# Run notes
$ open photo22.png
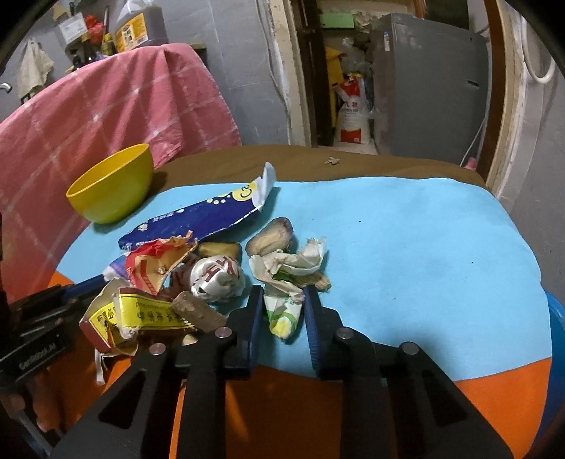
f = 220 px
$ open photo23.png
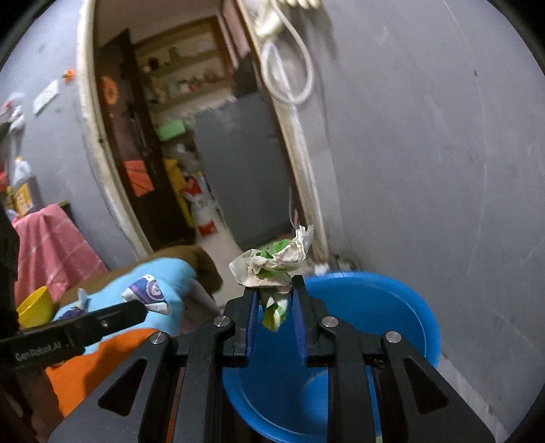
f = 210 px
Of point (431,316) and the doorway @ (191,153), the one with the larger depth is the doorway @ (191,153).
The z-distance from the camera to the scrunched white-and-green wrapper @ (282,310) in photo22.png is 11.1 centimetres.
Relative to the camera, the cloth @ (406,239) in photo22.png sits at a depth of 12.2 centimetres.
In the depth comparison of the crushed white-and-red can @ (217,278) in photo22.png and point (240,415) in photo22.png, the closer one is point (240,415) in photo22.png.
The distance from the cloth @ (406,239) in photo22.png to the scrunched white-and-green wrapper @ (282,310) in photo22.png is 8.8 centimetres.
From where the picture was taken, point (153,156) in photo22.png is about 35.9 centimetres away.
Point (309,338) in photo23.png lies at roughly 7.2 centimetres from the camera.
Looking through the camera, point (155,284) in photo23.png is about 14.2 centimetres away.
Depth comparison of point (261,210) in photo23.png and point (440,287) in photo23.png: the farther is point (261,210) in photo23.png.
